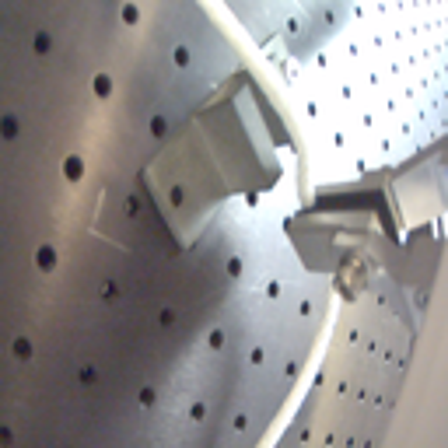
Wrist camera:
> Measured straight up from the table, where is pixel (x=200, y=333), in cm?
0.0 cm
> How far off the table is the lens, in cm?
12.0 cm
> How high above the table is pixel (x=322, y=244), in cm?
4.1 cm
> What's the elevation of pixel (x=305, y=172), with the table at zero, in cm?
3.5 cm
